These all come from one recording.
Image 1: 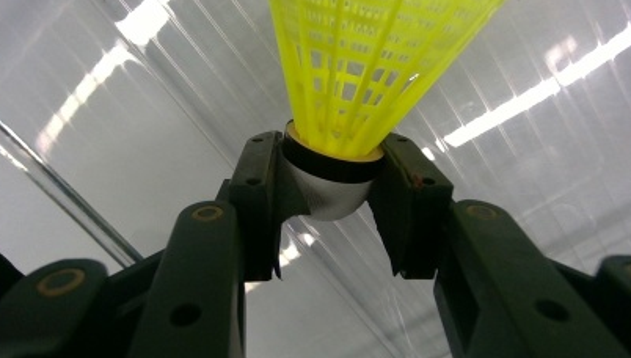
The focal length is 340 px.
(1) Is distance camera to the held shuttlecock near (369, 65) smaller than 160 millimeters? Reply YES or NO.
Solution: YES
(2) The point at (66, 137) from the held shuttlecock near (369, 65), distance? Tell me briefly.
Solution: Roughly 129 millimeters in a straight line.
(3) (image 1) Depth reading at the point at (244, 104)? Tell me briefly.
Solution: Maybe 132 millimeters.
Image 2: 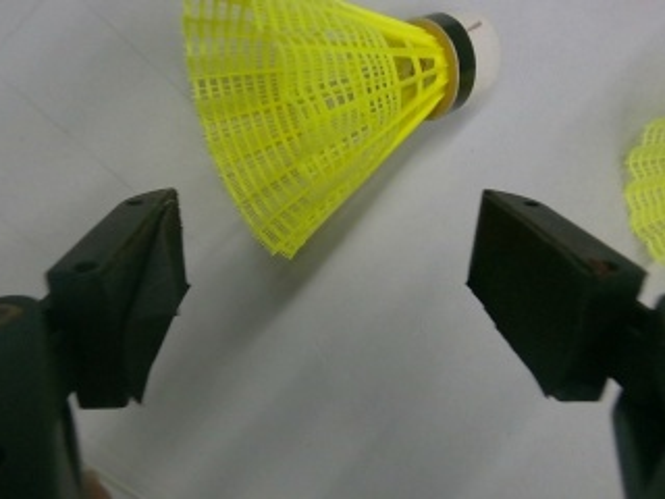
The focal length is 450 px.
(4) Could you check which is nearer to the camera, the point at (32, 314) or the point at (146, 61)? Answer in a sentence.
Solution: Pretty sure it's the point at (32, 314).
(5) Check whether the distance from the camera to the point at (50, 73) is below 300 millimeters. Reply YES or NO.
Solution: YES
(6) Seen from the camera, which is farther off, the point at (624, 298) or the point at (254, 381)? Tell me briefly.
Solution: Farther: the point at (254, 381)
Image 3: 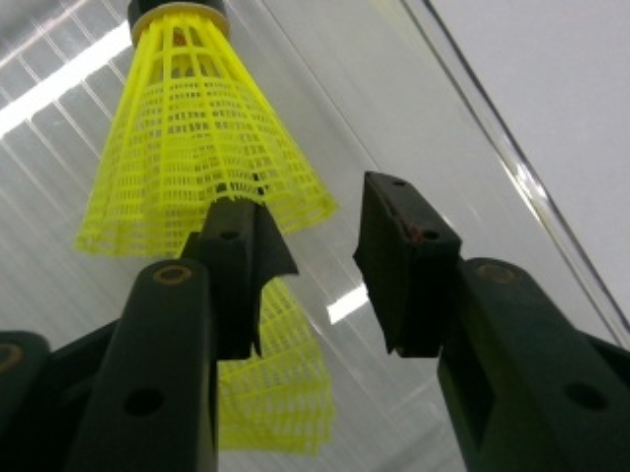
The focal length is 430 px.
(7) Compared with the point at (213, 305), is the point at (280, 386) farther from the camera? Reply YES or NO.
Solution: YES
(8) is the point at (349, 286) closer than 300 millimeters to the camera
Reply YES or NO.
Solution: YES
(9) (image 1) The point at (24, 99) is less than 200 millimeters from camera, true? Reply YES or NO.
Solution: YES
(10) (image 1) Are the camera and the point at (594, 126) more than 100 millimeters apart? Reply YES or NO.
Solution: YES
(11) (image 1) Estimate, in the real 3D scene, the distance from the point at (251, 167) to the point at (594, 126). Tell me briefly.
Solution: approx 135 millimeters
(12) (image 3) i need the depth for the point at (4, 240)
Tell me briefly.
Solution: Estimated at 131 millimeters.
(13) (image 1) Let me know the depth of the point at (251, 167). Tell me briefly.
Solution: Maybe 87 millimeters.
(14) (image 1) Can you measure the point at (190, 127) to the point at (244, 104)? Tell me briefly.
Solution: 24 millimeters or so.
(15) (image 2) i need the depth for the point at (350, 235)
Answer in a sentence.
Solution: The point at (350, 235) sits about 143 millimeters away.
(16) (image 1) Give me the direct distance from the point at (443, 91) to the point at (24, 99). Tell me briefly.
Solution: Best guess: 164 millimeters.
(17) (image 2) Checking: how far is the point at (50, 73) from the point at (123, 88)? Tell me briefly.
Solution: Straight line: 19 millimeters.
